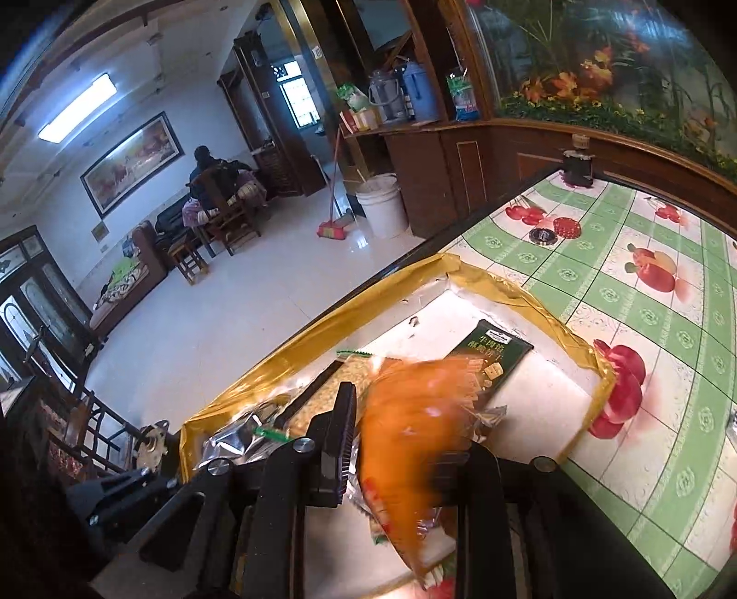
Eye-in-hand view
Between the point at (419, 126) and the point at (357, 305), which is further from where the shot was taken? the point at (419, 126)
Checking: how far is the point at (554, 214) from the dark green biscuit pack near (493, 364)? approximately 27.4 centimeters
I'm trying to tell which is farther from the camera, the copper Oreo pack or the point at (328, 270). not found
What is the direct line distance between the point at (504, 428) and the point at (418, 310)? approximately 13.5 centimeters
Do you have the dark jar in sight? yes
